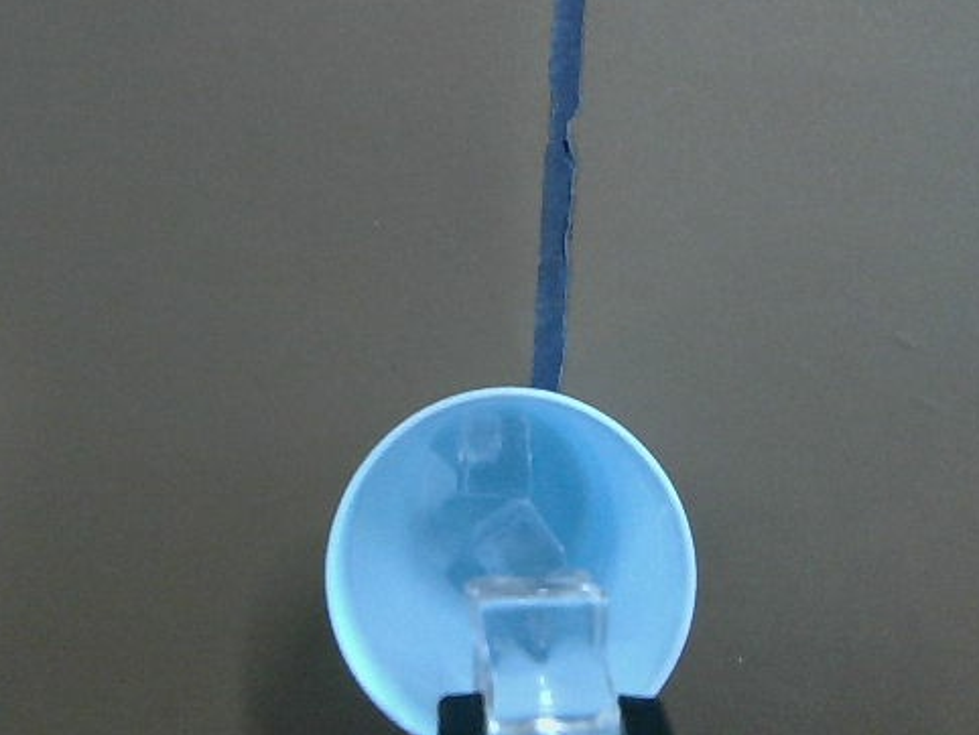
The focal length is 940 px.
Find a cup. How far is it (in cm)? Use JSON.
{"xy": [427, 595], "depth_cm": 25.2}
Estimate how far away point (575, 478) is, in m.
0.27
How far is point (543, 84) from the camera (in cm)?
28.9
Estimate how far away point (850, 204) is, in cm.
28.6
